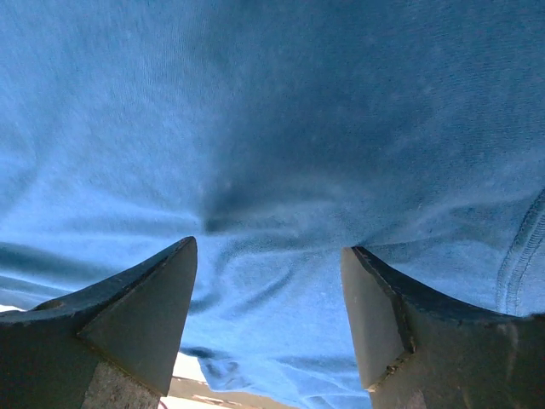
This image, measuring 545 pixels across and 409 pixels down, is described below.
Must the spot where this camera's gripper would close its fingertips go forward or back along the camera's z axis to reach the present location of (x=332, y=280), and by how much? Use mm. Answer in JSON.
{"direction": "forward", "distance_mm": 21}

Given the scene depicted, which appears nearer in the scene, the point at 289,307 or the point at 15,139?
the point at 15,139

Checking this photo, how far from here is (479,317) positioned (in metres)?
0.060

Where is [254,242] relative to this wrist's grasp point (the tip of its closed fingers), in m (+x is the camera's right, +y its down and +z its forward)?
(-0.007, 0.000, 0.010)

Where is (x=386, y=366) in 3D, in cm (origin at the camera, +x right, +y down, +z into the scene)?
(2.7, 4.1, 8.3)

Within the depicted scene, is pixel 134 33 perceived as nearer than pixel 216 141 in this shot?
Yes

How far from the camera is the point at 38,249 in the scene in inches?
8.75

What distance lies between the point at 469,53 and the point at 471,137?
0.025m

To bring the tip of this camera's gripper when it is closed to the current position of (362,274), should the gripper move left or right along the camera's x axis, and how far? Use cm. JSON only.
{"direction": "right", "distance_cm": 3.2}

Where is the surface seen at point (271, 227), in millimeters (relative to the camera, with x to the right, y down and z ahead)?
(-4, 11, 151)

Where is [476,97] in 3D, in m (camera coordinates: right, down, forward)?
(0.052, -0.028, 0.088)

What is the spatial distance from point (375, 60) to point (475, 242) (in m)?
0.083

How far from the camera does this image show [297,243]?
15.4 cm

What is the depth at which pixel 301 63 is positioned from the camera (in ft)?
0.306

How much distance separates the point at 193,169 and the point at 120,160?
34mm

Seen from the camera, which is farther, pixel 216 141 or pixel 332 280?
pixel 332 280

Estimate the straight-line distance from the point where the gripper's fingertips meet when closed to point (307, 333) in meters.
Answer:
0.102

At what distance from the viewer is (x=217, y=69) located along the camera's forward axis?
0.101 meters

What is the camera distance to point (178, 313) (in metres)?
0.121

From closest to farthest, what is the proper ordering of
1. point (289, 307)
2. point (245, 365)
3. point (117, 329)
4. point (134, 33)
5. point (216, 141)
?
1. point (117, 329)
2. point (134, 33)
3. point (216, 141)
4. point (289, 307)
5. point (245, 365)

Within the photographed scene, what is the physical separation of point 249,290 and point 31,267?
0.165 meters

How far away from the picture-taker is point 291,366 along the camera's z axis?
0.275m

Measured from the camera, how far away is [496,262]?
13.3cm

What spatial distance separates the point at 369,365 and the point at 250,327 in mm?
145

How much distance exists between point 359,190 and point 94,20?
10.1 cm

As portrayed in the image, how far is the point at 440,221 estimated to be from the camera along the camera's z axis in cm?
12.5

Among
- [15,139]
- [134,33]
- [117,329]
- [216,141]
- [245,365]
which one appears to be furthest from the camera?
[245,365]
